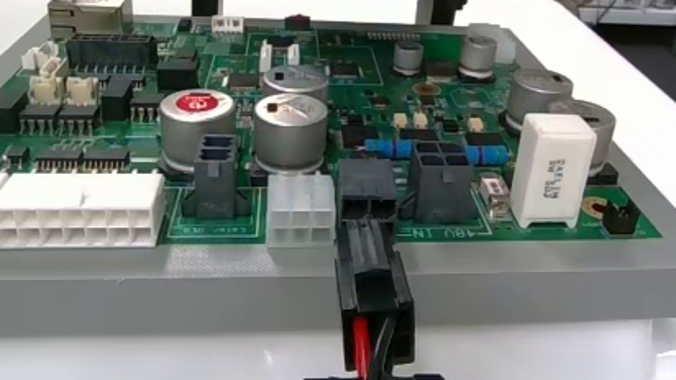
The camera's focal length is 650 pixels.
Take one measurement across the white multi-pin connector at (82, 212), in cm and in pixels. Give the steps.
Physical size ≈ 1.6 cm
Edges: (82, 174), (82, 248)
Size in pixels = 248 - 174 = 74 px
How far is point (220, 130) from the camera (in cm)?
15.8
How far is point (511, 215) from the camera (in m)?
0.150
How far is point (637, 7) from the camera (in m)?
2.814
